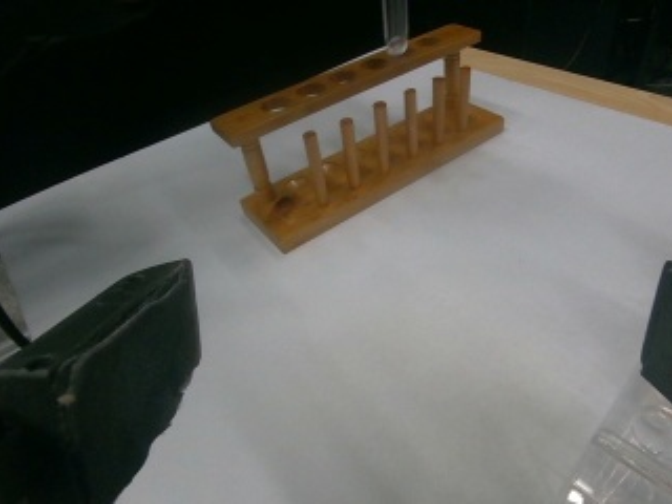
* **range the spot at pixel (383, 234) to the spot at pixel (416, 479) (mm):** 175
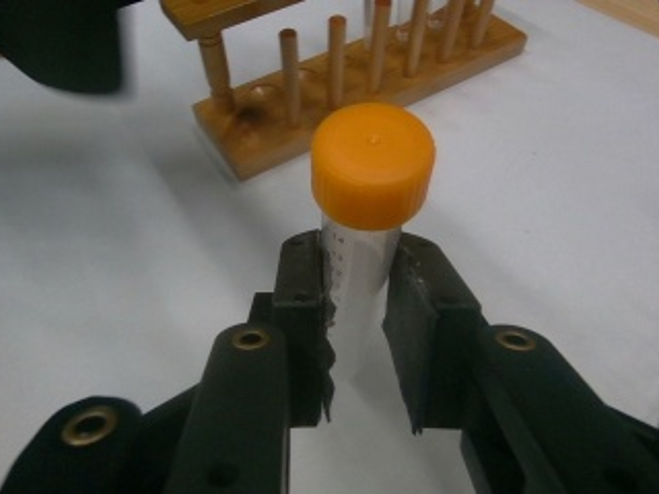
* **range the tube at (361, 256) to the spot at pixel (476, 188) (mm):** 199
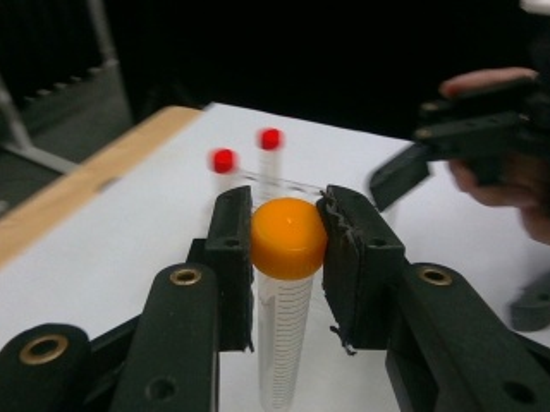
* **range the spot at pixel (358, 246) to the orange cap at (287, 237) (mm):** 17
